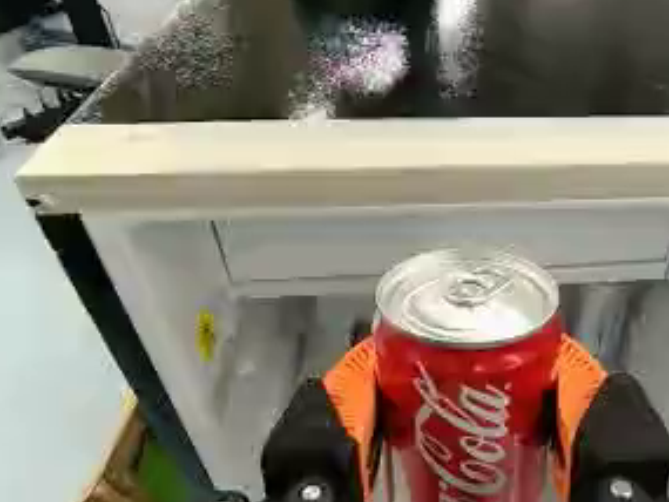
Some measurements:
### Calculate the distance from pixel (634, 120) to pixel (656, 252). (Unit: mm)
Roughly 157 mm

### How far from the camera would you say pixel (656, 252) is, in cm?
Roughly 39.2 cm

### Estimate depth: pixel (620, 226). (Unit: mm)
Roughly 376 mm

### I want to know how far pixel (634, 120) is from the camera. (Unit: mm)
Roughly 281 mm

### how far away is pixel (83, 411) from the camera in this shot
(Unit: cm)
Roughly 119.8 cm

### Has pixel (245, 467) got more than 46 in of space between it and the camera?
No

